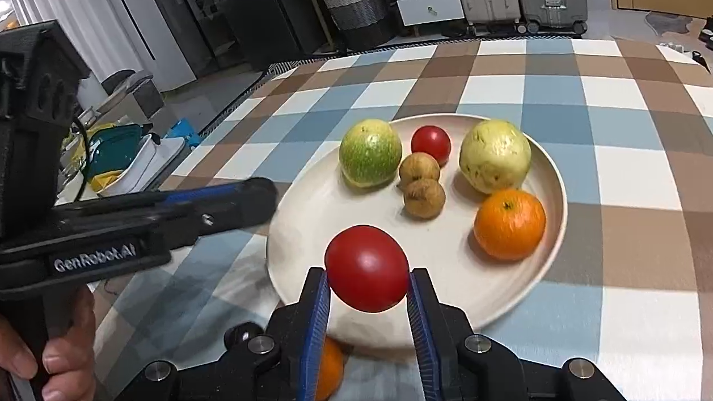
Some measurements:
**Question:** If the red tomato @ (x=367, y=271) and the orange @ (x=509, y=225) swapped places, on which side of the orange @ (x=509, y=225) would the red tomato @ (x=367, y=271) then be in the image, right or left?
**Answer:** Right.

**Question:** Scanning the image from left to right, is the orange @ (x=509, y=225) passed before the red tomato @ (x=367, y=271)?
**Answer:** No.

